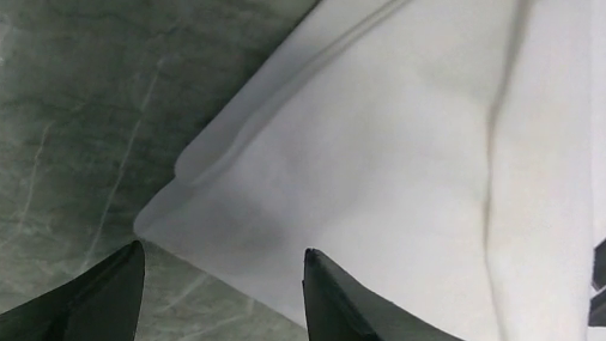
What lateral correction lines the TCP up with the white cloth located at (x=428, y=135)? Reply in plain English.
Seen from the wrist camera, the white cloth located at (x=428, y=135) is offset from the fingertips by 7.0cm right.
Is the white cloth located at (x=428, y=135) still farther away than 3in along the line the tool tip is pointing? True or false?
False
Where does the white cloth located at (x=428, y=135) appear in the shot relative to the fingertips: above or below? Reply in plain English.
In the shot, the white cloth located at (x=428, y=135) is above the fingertips.
